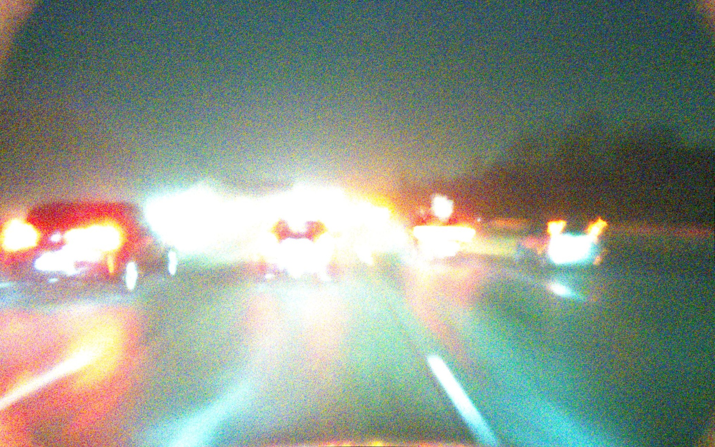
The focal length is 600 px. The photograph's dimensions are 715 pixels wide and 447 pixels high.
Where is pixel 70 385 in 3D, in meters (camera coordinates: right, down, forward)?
(-2.54, 1.37, 5.23)

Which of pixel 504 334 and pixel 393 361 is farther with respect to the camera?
pixel 504 334

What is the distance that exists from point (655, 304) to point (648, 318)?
2.67 meters

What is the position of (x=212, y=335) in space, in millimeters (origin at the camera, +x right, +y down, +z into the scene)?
(-1843, 1341, 7348)

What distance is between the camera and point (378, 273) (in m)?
14.7

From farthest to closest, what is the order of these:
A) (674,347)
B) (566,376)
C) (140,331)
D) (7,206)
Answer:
(7,206) > (140,331) > (674,347) > (566,376)

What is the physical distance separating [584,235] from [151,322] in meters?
11.9

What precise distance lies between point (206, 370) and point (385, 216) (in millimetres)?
62657

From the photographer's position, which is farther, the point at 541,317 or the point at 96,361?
the point at 541,317

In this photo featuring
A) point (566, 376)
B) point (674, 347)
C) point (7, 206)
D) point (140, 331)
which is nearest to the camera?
point (566, 376)

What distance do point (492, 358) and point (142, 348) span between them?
12.4ft

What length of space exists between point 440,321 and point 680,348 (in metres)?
2.92

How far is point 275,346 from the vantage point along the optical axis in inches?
267

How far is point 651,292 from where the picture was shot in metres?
11.6

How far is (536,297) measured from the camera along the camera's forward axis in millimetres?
10893

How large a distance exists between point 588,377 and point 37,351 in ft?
18.3

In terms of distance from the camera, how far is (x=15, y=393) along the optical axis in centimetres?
497

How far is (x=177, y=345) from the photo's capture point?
6720 mm

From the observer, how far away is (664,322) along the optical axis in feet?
27.5

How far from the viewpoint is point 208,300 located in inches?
403

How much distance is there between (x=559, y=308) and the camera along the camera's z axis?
9.54m

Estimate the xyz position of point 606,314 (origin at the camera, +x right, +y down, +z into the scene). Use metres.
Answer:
(3.69, 1.37, 9.13)

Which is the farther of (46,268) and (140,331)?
(46,268)
